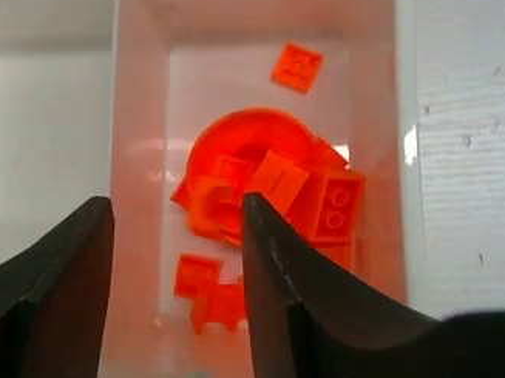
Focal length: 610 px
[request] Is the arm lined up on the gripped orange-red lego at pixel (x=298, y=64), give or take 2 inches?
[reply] no
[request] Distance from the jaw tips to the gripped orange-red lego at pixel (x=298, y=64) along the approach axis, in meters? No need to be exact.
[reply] I'd say 0.10 meters.
